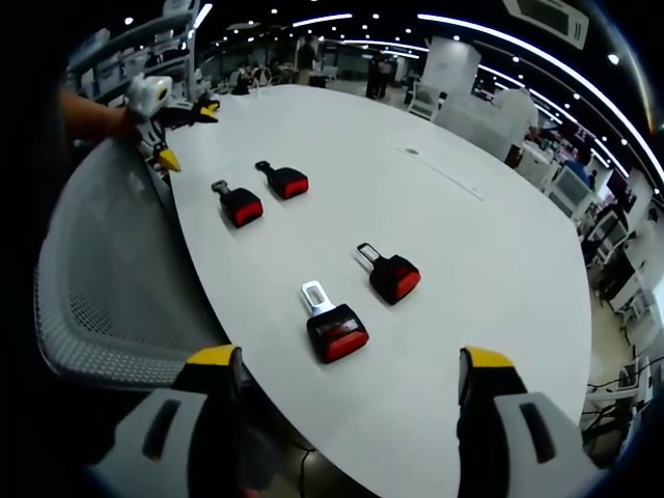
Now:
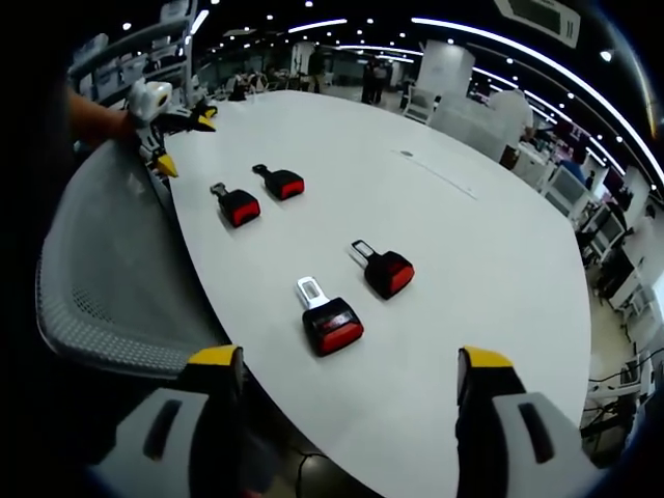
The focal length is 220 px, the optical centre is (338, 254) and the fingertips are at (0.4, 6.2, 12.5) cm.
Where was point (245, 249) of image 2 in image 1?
[247, 250]
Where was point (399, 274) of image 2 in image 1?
[405, 279]
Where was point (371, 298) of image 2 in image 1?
[376, 303]
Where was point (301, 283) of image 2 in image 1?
[305, 288]
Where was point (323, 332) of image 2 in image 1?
[329, 340]
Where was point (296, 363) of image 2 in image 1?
[300, 370]
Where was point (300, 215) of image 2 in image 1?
[303, 214]
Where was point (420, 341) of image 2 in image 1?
[424, 348]
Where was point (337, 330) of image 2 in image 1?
[342, 338]
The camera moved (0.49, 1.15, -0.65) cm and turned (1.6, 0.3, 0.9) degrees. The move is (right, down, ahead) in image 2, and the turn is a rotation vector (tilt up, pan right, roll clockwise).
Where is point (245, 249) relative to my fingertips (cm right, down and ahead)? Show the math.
Same point in image 1: (247, 250)
Lens distortion: small
Corrected for the turn = (247, 250) rotated by (-1.6, -0.3, -0.9) degrees = (246, 258)
Parallax in y = 258 - 249 = 9 px, too small to triangulate
Depth by eye ≈ 28.2 cm
Right of the camera ≈ -12.8 cm
Down from the camera ≈ -0.6 cm
Offset = (right, down, depth) - fingertips = (-12.8, -0.6, 28.2) - (0.4, 6.2, 12.5) = (-13.2, -6.8, 15.7) cm
Between the fingers? no
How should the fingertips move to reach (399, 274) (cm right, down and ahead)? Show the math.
Same point in image 1: (405, 279)
Lens distortion: too large to triangulate
Depth by eye ≈ 25.1 cm
Right of the camera ≈ 7.2 cm
Down from the camera ≈ 2.4 cm
Offset = (right, down, depth) - fingertips = (7.2, 2.4, 25.1) - (0.4, 6.2, 12.5) = (6.8, -3.8, 12.6) cm
Between the fingers? no
